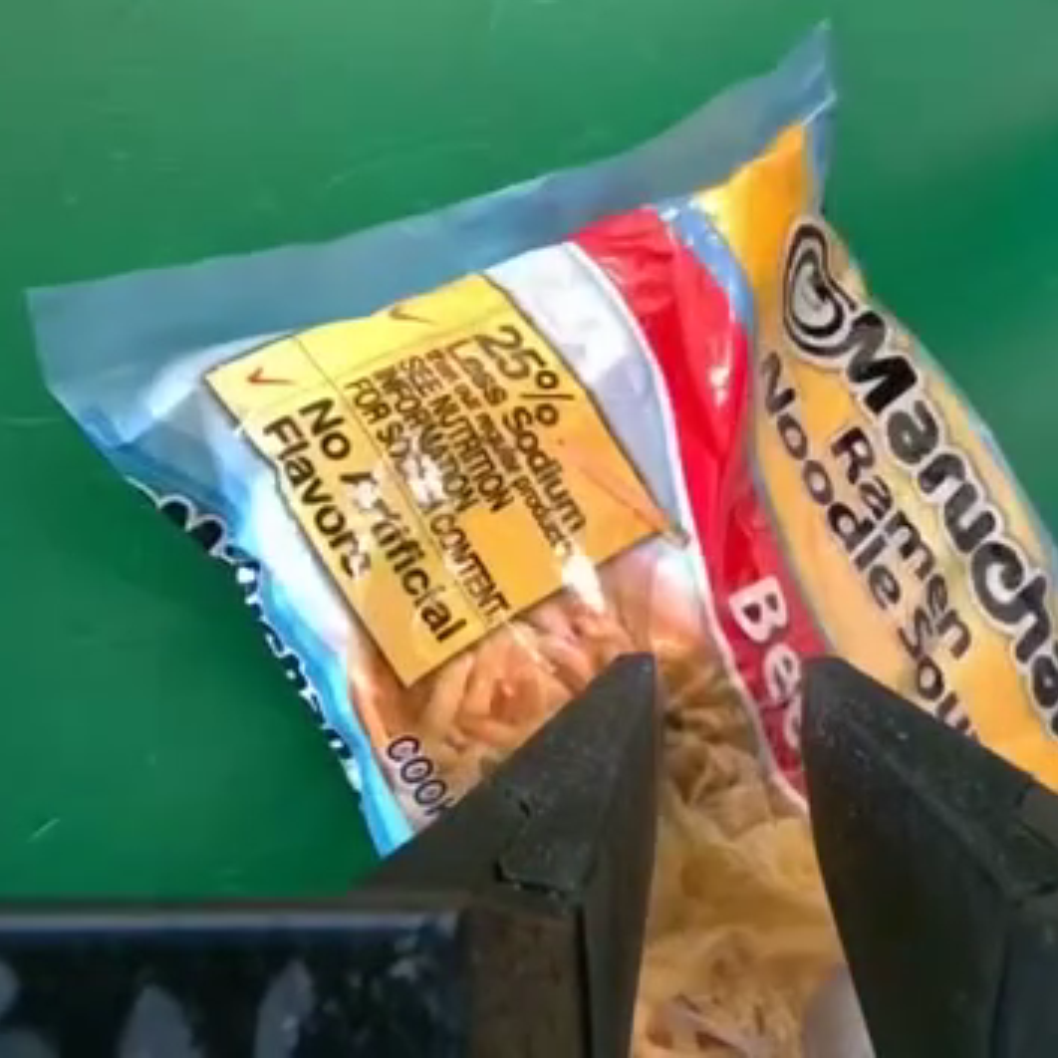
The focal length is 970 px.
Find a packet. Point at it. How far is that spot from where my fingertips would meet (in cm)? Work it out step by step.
Where the fingertips would meet: pixel (731, 699), depth ≈ 11.0 cm
Packet: pixel (551, 428), depth ≈ 10.1 cm
Forward = object depth − fingertip depth = 10.1 − 11.0 = -0.9 cm
Right of the fingertips ≈ -2.0 cm
Down from the fingertips ≈ -3.0 cm
Straight-line distance = √(forward² + right² + down²) = √((-0.9)² + (-2.0)² + (-3.0)²) = 3.7 cm
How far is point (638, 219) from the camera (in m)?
0.116
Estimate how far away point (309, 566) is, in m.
0.091
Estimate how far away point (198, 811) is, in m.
0.102
